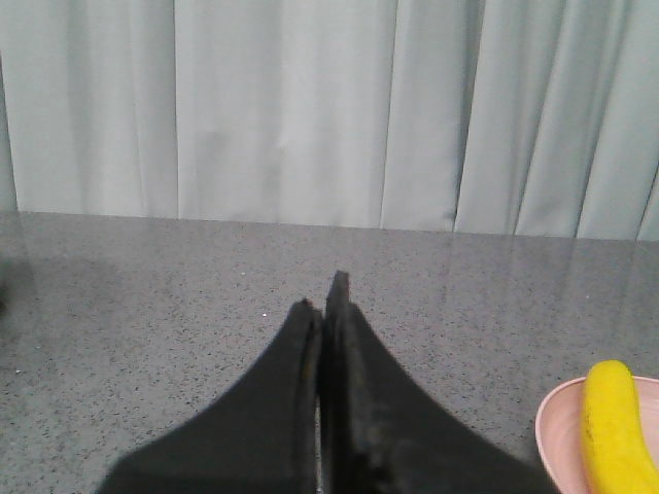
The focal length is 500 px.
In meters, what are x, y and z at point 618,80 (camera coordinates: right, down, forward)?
(0.401, -0.200, 0.708)

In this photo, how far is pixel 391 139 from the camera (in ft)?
2.41

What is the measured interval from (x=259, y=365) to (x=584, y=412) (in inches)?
13.85

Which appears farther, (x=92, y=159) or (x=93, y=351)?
(x=92, y=159)

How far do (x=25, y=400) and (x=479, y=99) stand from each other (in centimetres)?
62.7

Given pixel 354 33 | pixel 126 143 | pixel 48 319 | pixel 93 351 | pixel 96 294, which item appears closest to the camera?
pixel 93 351

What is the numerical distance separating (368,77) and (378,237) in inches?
9.00

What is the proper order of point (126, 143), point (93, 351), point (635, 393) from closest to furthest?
point (635, 393), point (93, 351), point (126, 143)

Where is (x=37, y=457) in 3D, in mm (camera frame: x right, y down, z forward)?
(-201, 160, 349)

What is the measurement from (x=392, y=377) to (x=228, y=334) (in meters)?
0.43

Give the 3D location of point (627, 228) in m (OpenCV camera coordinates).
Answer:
(0.458, 0.007, 0.786)

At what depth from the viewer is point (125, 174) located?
2.494 feet

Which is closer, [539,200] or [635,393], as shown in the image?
[635,393]

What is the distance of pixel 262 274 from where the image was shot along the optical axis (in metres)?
0.62

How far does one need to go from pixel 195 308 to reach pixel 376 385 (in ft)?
1.60

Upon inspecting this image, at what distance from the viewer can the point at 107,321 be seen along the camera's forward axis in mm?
511

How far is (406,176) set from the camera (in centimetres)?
75.5

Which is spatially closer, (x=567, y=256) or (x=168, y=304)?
(x=168, y=304)

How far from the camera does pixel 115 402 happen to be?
0.40m

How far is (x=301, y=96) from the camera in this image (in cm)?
71.8

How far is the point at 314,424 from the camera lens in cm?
8.4

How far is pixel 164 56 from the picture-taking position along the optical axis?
2.281 ft

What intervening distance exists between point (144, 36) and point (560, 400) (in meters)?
0.65
